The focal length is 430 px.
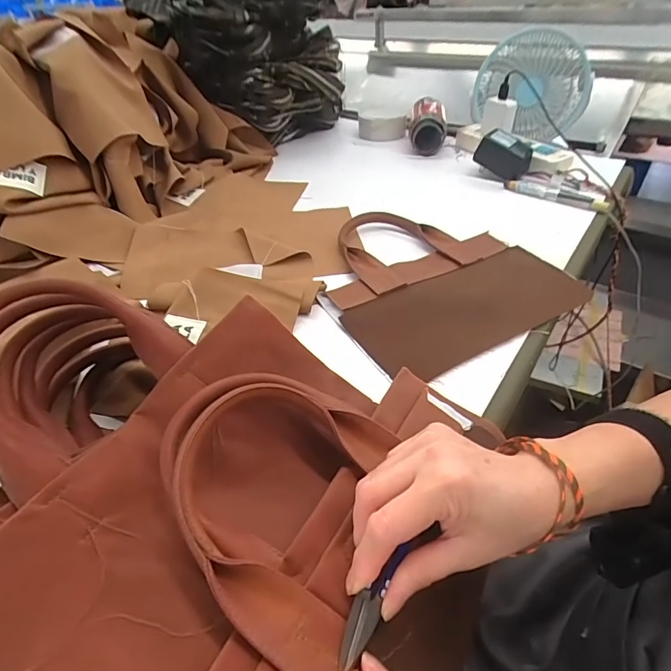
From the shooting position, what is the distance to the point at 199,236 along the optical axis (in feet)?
1.861

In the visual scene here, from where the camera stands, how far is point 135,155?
587 millimetres

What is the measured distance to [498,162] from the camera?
2.072 feet

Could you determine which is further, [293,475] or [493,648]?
[493,648]

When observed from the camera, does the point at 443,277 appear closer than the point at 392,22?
Yes

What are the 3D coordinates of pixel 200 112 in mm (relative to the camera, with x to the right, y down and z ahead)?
(-215, -356, 694)

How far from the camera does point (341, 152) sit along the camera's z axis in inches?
31.43

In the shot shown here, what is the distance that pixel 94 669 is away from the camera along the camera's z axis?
0.222 meters

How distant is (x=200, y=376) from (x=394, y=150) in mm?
589

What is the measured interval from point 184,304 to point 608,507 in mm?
391

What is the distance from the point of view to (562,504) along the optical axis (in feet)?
0.783

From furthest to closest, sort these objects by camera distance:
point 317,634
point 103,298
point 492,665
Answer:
point 492,665
point 103,298
point 317,634

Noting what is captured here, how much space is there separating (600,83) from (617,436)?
0.815 m

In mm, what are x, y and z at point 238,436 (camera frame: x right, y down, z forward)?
(-69, 71, 307)

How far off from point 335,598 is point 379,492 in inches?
2.61

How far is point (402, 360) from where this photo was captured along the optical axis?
38.9cm

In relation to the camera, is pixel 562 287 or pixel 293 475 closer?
pixel 293 475

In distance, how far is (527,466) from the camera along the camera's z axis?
25.0 centimetres

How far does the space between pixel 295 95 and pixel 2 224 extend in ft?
1.617

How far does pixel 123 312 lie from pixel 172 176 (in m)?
0.399

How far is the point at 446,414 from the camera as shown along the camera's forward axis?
32.9 centimetres

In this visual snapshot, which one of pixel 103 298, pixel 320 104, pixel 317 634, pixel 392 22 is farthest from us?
pixel 392 22

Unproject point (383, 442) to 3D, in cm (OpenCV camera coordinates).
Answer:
(3.3, 7.4, 29.9)
